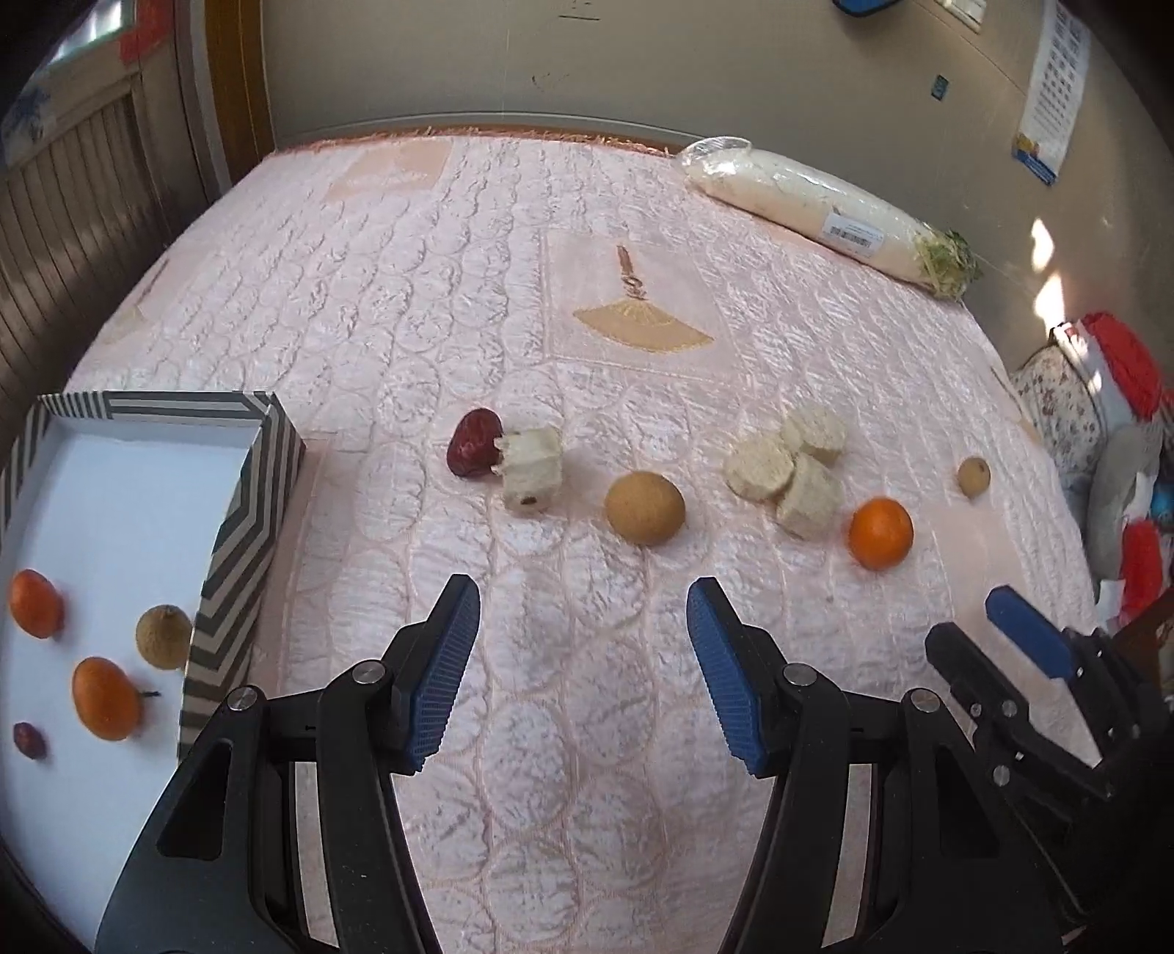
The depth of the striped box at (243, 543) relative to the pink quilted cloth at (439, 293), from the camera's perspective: closer.
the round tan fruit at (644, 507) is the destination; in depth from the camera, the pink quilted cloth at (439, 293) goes closer
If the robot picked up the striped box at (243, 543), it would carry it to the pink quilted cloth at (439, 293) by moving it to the right in the frame.
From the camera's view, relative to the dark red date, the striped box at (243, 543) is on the left.
